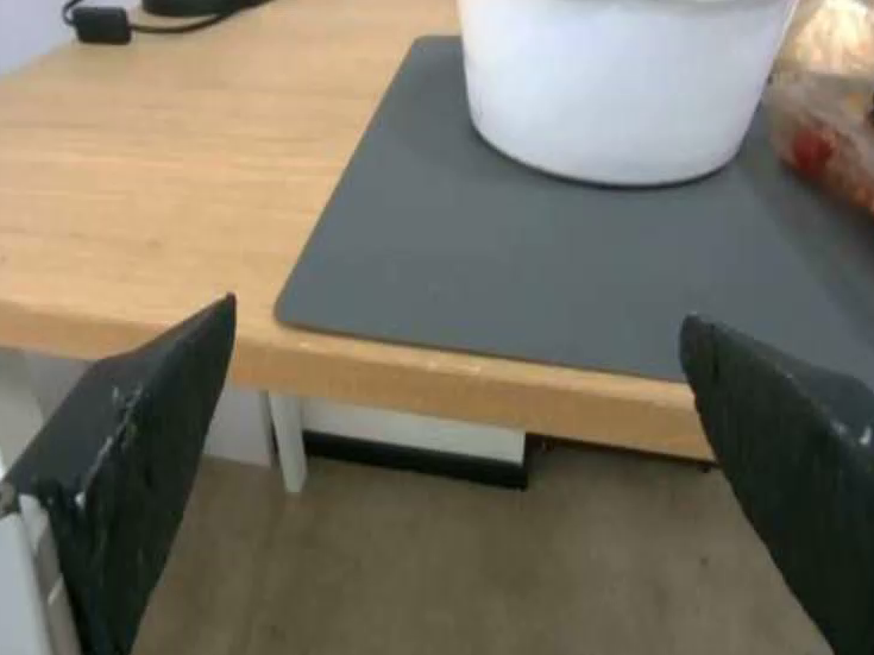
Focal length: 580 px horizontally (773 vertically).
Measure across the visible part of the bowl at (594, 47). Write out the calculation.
Actual size ~ 18.0 cm
Opposite edges: (462, 40), (774, 57)
Apparent size = sqrt((774 - 462)**2 + (57 - 40)**2) = 312 px
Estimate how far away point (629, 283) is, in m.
0.287
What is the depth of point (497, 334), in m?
0.264
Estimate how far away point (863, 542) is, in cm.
7.8
